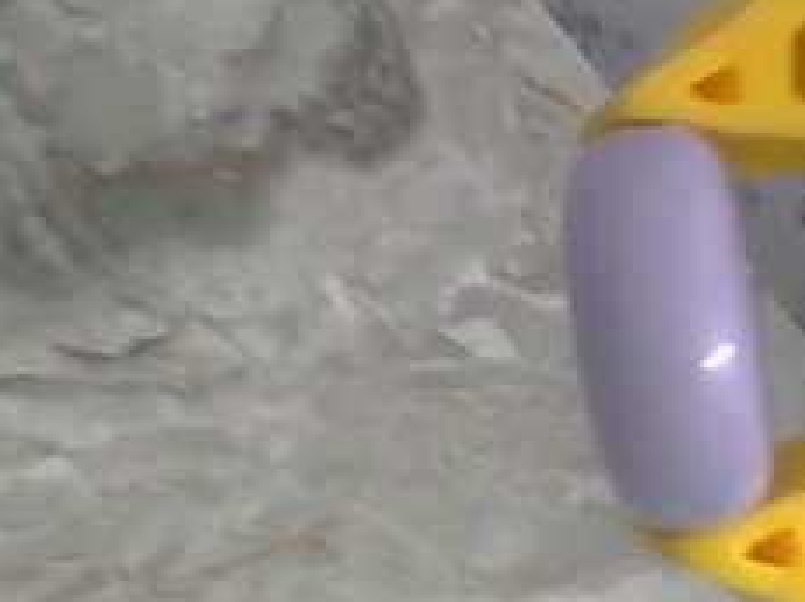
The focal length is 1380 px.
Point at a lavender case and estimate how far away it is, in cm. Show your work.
Position in the image: (659, 330)
Edge pixels: (645, 131), (690, 531)
Apparent size = sqrt((690 - 645)**2 + (531 - 131)**2) = 403 px
Actual size ~ 4.6 cm
Depth = focal length * actual size / apparent size = 1380 * 4.6 / 403 = 15.8 cm
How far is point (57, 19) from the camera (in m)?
0.469
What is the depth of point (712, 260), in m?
0.149
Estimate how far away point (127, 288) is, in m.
0.428
